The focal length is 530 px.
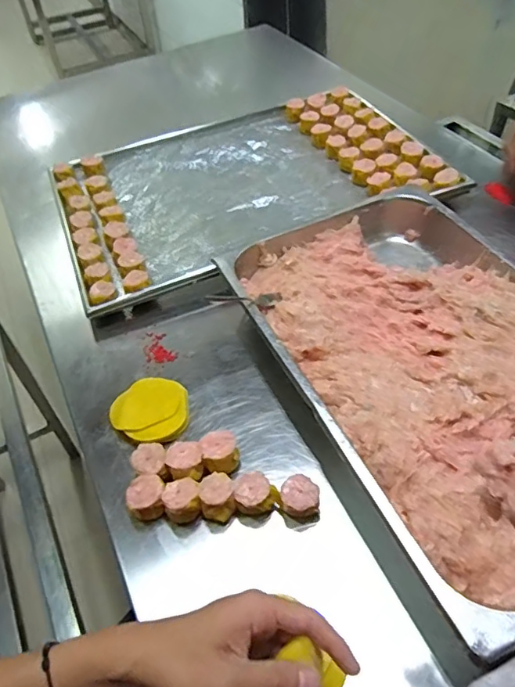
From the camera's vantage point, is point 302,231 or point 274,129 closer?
point 302,231

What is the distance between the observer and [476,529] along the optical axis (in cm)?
45.5

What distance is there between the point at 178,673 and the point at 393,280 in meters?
0.51

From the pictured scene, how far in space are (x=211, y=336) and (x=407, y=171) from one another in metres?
0.44

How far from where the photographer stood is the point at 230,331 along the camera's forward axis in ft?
2.33

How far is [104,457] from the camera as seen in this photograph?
1.925 ft

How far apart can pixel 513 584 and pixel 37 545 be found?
0.61m

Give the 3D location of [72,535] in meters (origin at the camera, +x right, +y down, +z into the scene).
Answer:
(-0.503, 0.522, 1.434)

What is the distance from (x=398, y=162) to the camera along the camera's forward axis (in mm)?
881

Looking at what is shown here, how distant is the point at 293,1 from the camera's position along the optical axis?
230.9 cm

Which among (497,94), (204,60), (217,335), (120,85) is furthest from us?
(204,60)

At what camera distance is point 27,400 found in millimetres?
1383

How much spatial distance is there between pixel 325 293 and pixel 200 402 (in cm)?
21.0

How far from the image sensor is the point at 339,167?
952 millimetres

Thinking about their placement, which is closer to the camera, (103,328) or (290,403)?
(290,403)

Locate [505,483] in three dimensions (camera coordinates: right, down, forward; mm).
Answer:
(119, 67, 252)

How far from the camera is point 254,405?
2.042ft

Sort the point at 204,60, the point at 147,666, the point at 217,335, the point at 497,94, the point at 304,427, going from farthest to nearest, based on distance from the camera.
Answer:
the point at 204,60 > the point at 497,94 > the point at 217,335 > the point at 304,427 > the point at 147,666

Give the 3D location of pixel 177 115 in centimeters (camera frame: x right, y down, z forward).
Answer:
(-30.7, -87.4, 202.2)

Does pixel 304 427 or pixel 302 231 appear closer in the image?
pixel 304 427

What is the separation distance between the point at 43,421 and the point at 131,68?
3.836ft

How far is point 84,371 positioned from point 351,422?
0.34 metres

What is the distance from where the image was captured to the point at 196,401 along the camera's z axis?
24.78 inches
